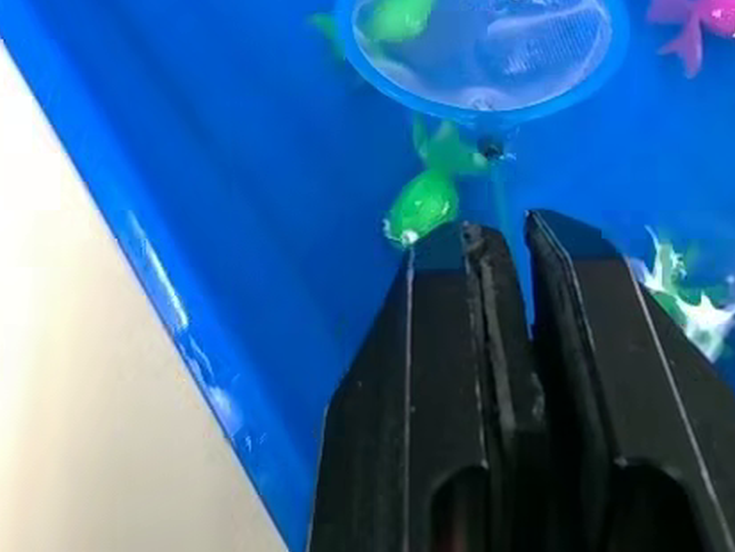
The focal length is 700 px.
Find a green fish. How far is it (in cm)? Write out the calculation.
Position in the image: (401, 13)
Opposite edges: (377, 0), (427, 20)
Size in pixels = sqrt((427 - 377)^2 + (20 - 0)^2) = 54 px
Actual size ≈ 1.4 cm
Depth = focal length * actual size / size in pixels = 700 * 1.4 / 54 = 18.1 cm
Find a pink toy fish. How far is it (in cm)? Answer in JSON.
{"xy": [734, 4], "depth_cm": 19.2}
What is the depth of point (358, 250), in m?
0.185
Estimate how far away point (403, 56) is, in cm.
17.3
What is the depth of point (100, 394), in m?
0.202
